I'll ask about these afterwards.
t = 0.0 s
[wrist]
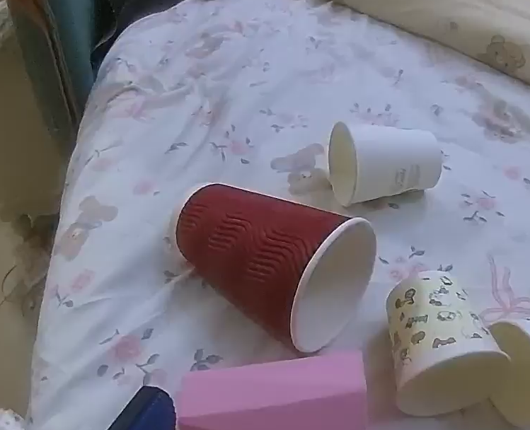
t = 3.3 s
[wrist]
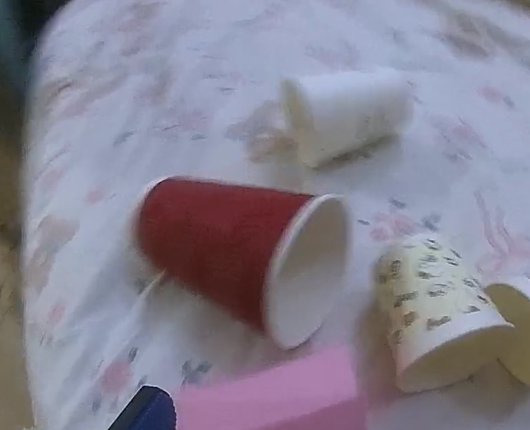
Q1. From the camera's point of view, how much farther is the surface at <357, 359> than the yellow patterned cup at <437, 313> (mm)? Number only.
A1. 49

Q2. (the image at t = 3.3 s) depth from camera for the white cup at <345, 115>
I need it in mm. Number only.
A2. 291

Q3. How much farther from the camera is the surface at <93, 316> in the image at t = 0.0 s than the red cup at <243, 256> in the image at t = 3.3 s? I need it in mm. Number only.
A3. 64

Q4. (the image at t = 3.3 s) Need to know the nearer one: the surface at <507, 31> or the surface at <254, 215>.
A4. surface at <254, 215>

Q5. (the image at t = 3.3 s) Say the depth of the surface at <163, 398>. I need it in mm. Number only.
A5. 107

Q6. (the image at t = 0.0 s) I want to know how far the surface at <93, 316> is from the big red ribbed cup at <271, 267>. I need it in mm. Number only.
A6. 134

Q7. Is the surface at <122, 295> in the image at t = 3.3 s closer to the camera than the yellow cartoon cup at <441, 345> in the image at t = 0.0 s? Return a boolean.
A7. false

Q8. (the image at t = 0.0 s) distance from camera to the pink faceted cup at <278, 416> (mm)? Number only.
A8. 188

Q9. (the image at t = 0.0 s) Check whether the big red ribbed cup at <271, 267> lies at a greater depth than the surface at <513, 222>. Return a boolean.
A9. false

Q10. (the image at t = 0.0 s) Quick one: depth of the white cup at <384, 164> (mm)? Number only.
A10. 323

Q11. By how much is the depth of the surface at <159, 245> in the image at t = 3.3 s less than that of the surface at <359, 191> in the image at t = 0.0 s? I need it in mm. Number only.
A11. 72

